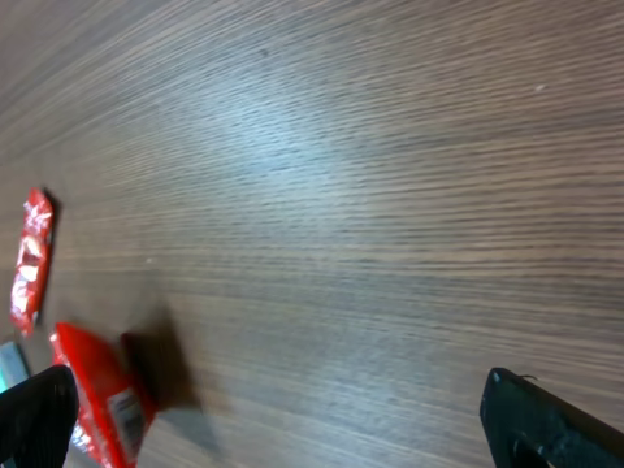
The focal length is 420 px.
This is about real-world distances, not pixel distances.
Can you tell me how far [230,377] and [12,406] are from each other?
0.195 meters

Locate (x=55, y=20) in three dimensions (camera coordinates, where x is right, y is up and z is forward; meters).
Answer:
(-0.183, 0.153, 0.285)

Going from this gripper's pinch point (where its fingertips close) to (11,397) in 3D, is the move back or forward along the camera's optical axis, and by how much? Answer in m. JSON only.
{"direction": "back", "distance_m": 0.024}

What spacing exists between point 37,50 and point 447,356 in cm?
35.2

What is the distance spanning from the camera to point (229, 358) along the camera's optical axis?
0.253m

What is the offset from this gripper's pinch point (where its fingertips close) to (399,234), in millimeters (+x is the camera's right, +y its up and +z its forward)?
(44, 34, 87)

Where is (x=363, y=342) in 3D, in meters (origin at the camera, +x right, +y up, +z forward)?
(0.024, -0.051, 0.201)

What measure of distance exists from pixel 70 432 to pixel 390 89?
0.513ft

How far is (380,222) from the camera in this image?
7.28 inches

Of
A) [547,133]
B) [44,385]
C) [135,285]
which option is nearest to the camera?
[44,385]

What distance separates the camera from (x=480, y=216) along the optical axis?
163 mm

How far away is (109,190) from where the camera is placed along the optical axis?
0.940 ft

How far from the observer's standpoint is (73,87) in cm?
28.8

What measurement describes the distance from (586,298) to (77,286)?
34.5cm

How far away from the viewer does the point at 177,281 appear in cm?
26.5

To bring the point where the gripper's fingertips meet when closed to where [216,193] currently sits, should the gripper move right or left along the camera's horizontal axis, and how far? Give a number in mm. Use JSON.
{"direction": "left", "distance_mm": 46}

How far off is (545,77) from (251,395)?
21.3 cm

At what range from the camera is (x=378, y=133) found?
17.7 centimetres

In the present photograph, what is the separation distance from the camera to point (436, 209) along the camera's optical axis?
17.1 centimetres

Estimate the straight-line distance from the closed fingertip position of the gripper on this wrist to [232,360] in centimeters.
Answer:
16.8

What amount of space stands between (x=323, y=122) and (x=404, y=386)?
124 mm

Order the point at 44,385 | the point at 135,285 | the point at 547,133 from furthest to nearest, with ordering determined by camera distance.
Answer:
the point at 135,285 → the point at 547,133 → the point at 44,385

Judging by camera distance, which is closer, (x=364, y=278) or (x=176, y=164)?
(x=364, y=278)

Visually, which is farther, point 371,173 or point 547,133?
point 371,173

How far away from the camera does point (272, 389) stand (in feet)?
0.781

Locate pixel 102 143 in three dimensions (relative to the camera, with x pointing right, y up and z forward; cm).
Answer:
(-14.6, 6.3, 28.1)
